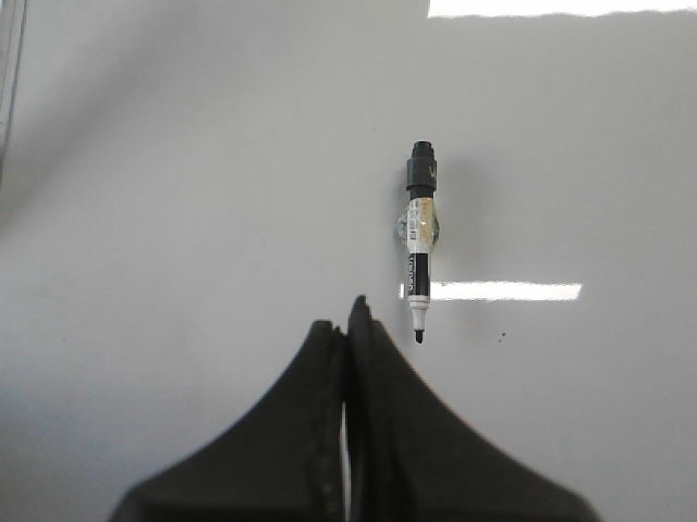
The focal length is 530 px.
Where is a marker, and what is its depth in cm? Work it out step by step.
Position in the image: (422, 225)
Edge pixels: (422, 141), (422, 342)
Size in the image = 342 - 141 = 201 px
True size ≈ 13.4 cm
Distance from the camera = focal length * true size / size in the image = 530 * 13.4 / 201 = 35.3 cm
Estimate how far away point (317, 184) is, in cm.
38.9
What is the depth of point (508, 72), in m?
0.401
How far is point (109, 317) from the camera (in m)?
0.376
